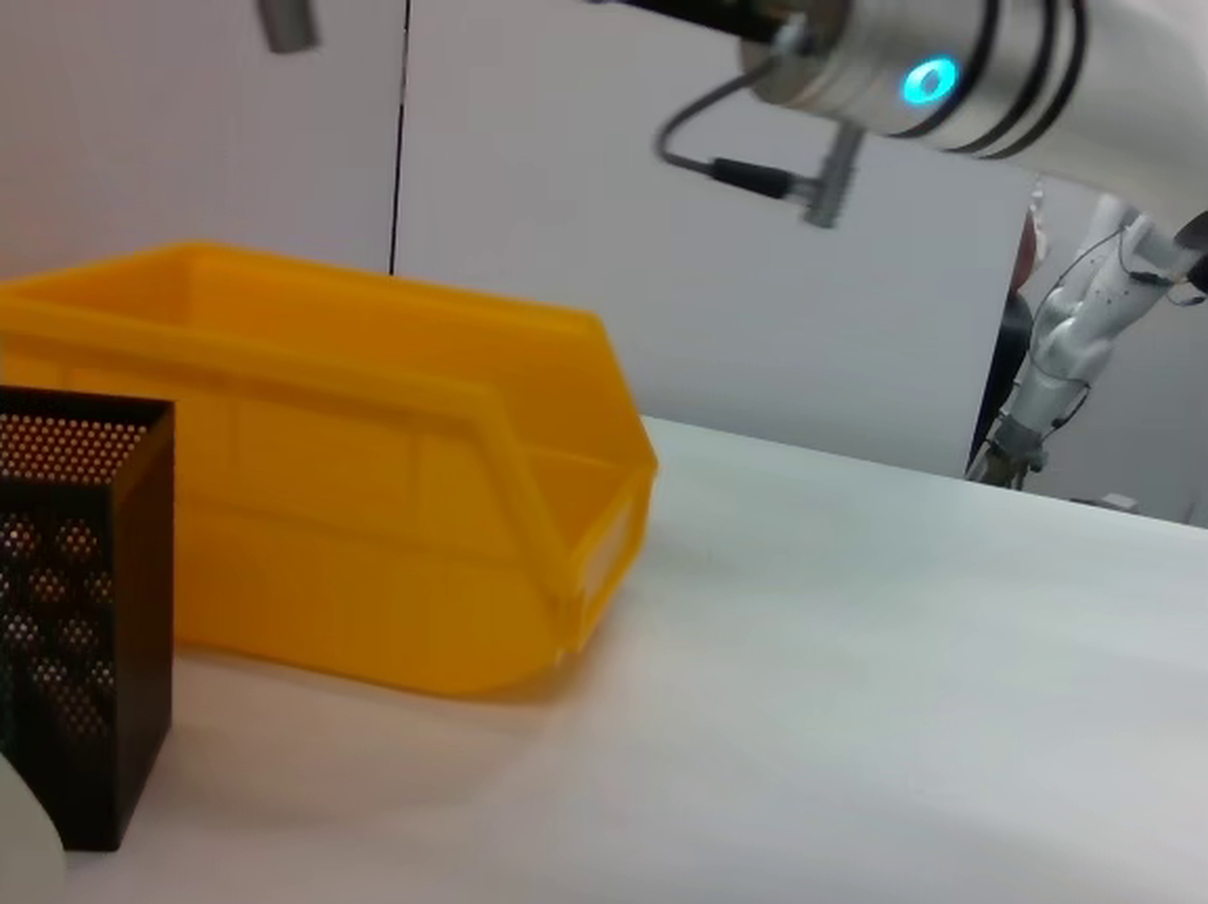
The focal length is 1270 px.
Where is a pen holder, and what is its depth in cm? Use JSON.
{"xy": [86, 461], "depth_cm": 38.4}
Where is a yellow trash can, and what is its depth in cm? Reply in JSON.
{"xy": [415, 465], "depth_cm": 41.7}
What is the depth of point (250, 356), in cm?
41.1
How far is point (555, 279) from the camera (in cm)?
84.9
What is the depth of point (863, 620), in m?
0.576
